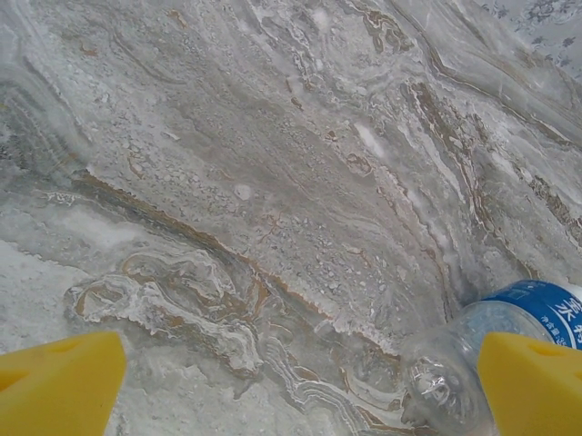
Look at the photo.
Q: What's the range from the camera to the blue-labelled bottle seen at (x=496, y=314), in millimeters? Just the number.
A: 219
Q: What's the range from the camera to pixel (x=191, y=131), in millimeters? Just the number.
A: 218
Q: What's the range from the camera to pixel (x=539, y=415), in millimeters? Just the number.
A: 71
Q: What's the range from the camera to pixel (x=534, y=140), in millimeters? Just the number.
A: 373
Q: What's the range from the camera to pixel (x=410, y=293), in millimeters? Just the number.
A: 253
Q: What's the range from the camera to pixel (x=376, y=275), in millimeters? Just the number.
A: 245
